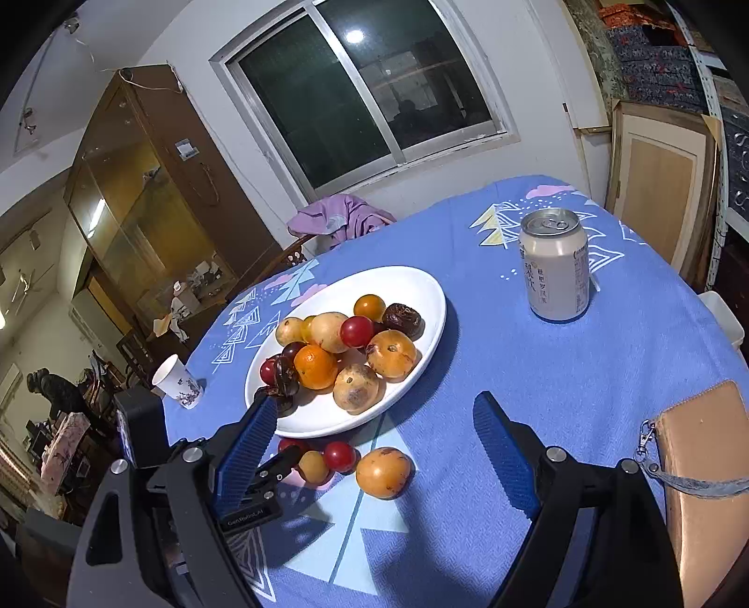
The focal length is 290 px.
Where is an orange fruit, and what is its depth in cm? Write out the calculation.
Pixel: (316, 366)
Opposite edges: (303, 386), (326, 351)
Size in the image = √((326 - 303)² + (386 - 351)²) = 42 px
Physical size ≈ 4.3 cm
Depth = focal length × physical size / size in the image = 290 × 4.3 / 42 = 29.7 cm
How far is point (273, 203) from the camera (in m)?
1.407
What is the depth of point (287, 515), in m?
0.205
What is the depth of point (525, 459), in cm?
7.0
